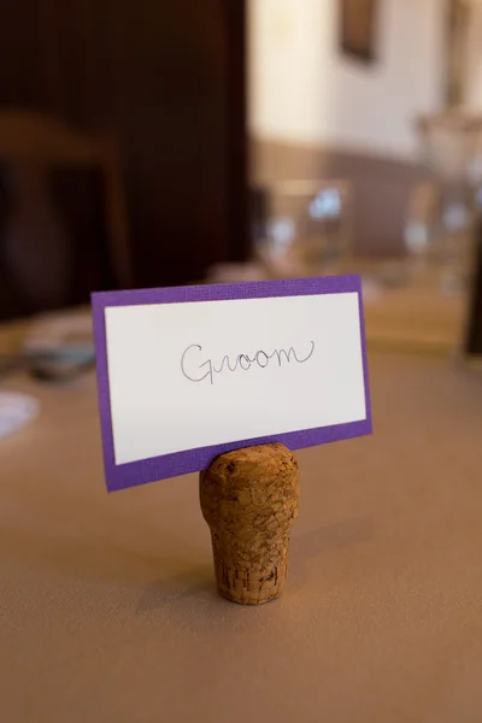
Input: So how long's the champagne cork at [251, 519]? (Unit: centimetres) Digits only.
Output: 4.7
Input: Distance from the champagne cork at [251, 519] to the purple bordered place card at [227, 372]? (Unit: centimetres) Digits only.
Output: 4.5
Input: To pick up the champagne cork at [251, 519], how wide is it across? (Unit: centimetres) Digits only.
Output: 2.7
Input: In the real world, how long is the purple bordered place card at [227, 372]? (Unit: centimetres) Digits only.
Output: 8.3
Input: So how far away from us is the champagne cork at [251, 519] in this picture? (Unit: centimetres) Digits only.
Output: 31.4
